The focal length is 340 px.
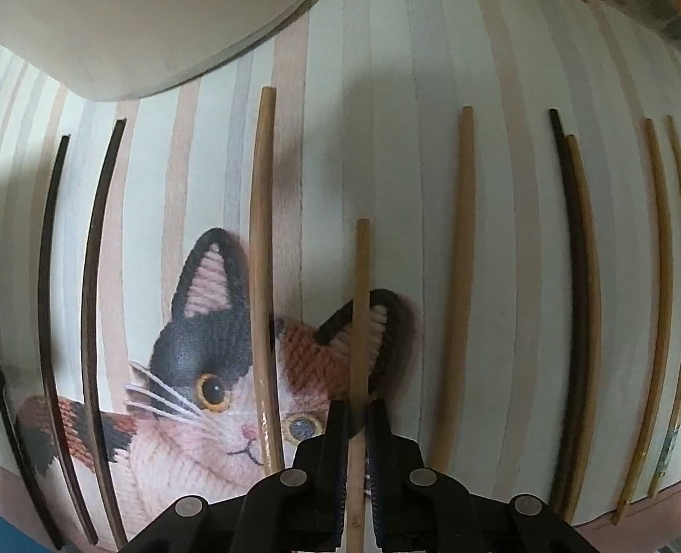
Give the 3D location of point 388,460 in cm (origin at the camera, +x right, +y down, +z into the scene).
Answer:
(1.2, 4.8, 8.0)

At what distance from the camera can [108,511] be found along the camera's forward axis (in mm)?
118

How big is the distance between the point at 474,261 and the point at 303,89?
0.284 feet

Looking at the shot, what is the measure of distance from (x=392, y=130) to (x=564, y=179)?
68 mm

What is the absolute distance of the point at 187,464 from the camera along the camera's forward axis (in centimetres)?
11.9

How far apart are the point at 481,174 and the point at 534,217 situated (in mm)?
25

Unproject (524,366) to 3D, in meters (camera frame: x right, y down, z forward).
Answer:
(0.069, 0.032, 0.111)

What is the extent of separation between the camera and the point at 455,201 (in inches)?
4.40

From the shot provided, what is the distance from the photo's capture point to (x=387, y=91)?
10.9 cm

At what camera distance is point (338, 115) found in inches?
4.38

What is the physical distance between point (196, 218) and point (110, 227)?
4.2 centimetres

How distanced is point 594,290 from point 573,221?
29 millimetres

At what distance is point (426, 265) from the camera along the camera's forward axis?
0.373 feet

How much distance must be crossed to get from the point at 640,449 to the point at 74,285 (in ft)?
0.94

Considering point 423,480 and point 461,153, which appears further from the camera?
point 461,153

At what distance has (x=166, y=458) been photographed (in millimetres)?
119

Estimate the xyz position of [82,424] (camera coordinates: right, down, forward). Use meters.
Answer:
(-0.128, 0.066, 0.119)

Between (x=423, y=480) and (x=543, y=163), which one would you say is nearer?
(x=423, y=480)

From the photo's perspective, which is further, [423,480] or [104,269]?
[104,269]

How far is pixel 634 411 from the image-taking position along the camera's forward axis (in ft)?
0.35

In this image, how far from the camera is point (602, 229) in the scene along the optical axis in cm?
10.7
